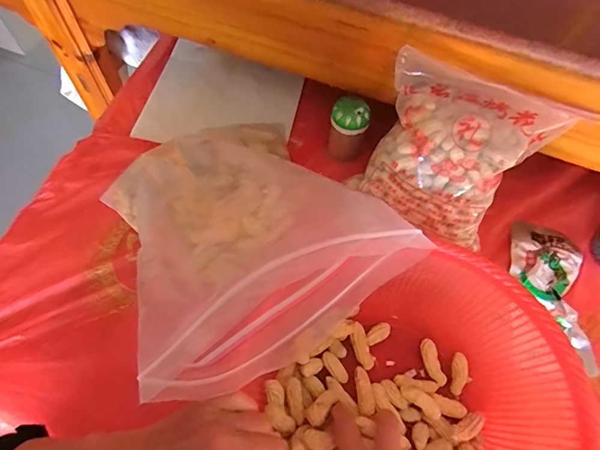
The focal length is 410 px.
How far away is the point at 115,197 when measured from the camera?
1.551ft

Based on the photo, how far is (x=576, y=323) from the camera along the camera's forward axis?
0.446m

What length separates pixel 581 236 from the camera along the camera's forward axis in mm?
496

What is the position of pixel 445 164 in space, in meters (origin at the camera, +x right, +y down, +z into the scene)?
(0.147, -0.061, 0.409)

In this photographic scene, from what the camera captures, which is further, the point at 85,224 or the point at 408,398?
the point at 85,224

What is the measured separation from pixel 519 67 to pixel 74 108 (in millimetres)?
1455

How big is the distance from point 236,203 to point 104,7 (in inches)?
13.75

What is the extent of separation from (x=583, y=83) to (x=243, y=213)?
1.096 ft

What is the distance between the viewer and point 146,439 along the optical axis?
0.921 ft

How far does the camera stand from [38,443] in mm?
287

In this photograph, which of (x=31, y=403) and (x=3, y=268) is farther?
(x=3, y=268)

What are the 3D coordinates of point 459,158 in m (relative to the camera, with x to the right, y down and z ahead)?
(0.159, -0.066, 0.405)

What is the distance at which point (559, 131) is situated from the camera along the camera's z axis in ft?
1.340

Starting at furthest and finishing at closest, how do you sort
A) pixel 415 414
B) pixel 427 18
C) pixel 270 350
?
pixel 415 414 → pixel 427 18 → pixel 270 350

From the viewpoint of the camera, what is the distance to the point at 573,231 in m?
0.499

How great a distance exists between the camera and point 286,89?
0.596 m

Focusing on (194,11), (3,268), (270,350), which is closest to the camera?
(270,350)

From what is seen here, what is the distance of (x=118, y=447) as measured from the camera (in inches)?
10.98

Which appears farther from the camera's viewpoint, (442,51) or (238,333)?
(442,51)

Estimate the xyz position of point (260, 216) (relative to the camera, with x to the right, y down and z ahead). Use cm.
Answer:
(-4.2, -0.9, 42.9)

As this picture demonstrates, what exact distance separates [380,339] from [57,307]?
13.61 inches

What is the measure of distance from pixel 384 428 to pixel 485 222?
28.0 centimetres

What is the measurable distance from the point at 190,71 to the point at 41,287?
0.345m
